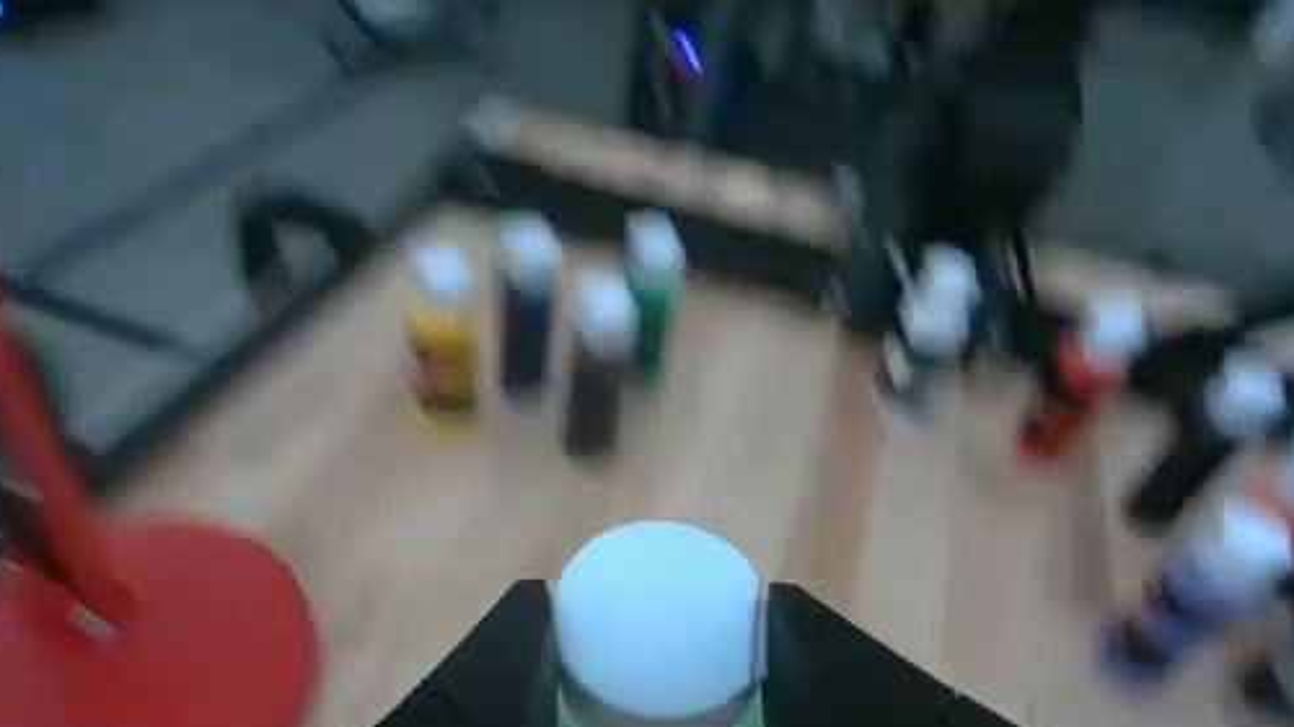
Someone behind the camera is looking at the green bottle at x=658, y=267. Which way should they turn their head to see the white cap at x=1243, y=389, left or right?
right

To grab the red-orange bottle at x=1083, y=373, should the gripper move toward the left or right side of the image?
right

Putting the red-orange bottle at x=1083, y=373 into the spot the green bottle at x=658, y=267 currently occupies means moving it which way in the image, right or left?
left

